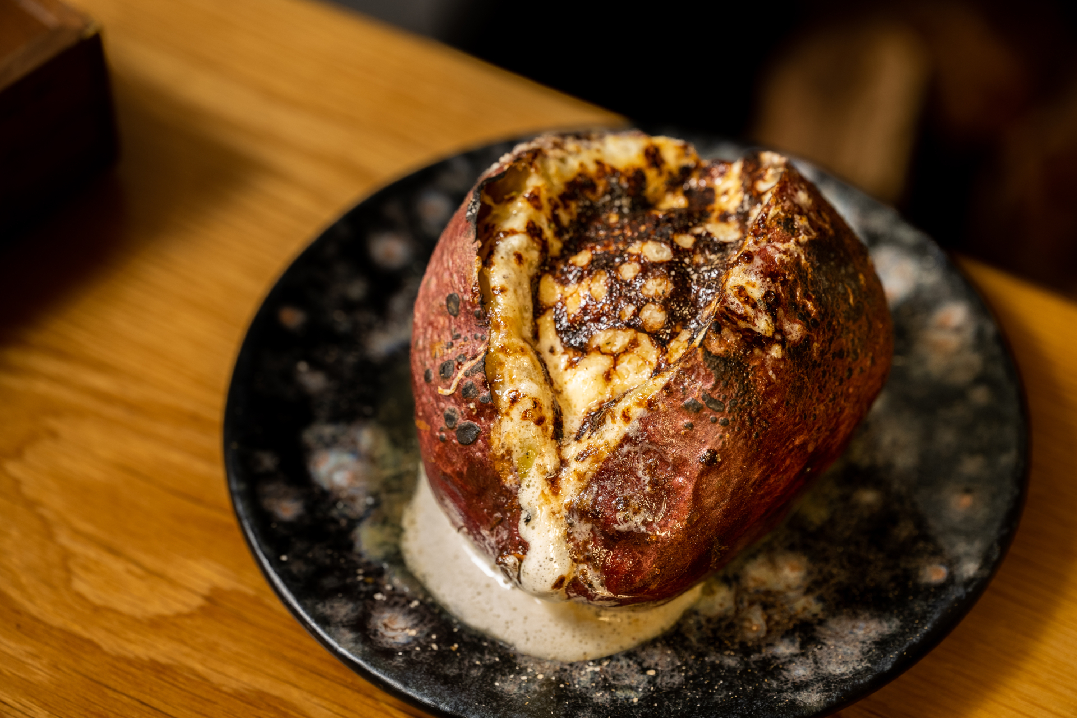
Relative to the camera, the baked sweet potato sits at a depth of 29.3cm.
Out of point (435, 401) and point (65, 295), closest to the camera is point (435, 401).
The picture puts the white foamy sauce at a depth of 31.3cm.
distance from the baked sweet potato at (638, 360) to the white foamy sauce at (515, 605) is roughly 6.1cm
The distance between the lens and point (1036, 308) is 39.2cm.
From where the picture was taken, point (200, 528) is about 34.1cm away.
